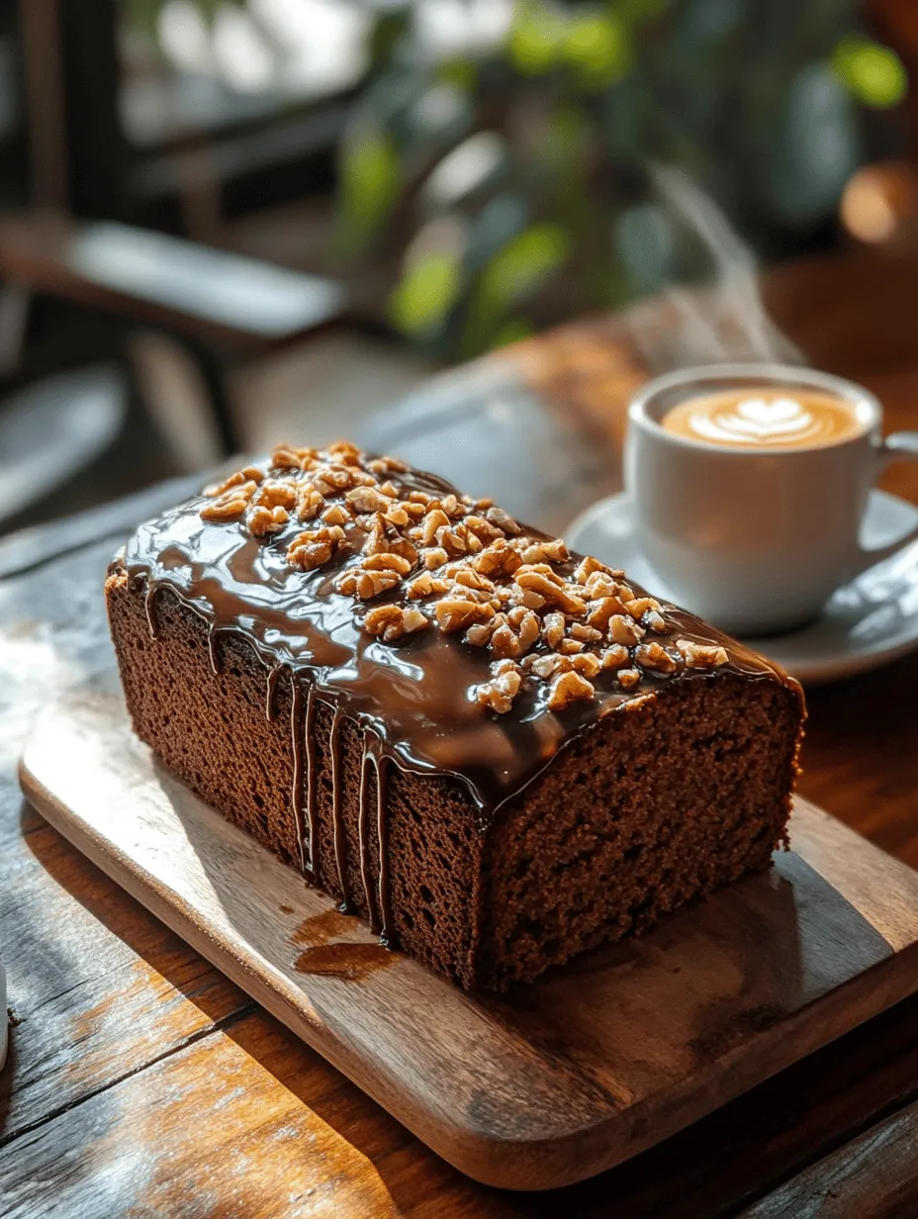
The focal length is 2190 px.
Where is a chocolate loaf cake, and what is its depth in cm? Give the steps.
Pixel: (447, 710)
Edges: (116, 565), (770, 852)
Span in the image = sqrt((770 - 116)^2 + (852 - 565)^2) = 714 px
True span: about 20.5 cm
Distance from the camera = focal length * true span / span in the image = 2190 * 20.5 / 714 = 62.9 cm
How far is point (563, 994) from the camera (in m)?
0.606
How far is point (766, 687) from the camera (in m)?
0.633
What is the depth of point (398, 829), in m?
0.618
